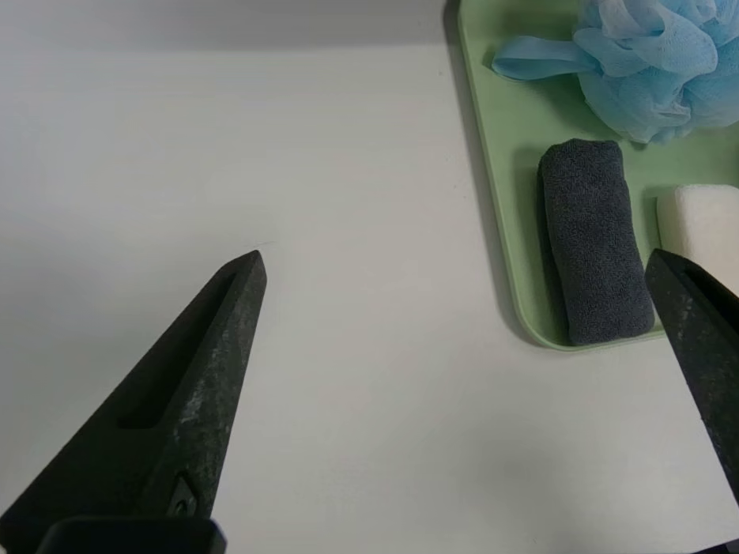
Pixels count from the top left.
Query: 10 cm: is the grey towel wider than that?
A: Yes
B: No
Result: B
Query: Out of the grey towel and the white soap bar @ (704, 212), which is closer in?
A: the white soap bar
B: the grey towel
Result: B
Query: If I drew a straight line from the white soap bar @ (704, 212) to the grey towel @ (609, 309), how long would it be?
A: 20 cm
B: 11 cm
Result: B
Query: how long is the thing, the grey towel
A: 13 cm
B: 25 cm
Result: A
